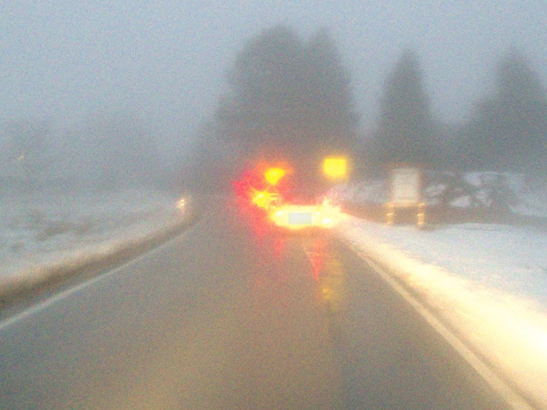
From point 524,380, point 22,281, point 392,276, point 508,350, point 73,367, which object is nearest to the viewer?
point 524,380

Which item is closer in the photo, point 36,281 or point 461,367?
point 461,367

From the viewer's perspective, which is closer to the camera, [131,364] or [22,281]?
[131,364]

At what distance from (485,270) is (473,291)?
416cm

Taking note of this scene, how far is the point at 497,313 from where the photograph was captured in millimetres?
8595

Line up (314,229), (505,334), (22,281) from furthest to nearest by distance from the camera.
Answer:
(314,229), (22,281), (505,334)

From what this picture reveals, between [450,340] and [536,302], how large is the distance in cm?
197

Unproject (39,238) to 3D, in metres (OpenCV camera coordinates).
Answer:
(-6.90, 0.95, 22.74)

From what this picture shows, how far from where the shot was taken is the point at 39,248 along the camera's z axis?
1854 cm

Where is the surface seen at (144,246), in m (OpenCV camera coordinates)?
(-3.34, 1.02, 19.73)

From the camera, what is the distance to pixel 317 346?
7.50 metres

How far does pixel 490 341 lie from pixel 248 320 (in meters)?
2.81

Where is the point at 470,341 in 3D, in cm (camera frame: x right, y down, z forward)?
(203, 135, 765)

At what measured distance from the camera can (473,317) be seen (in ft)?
29.8

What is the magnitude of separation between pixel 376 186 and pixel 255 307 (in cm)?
2510

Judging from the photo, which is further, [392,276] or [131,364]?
[392,276]

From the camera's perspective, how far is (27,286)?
12.0 meters

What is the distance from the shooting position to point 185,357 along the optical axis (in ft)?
23.2

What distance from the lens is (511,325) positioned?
7.94 m

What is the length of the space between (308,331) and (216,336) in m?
0.99

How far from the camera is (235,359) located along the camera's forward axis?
6.85 meters

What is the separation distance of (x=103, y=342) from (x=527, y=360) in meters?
4.11

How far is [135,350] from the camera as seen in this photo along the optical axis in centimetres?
736
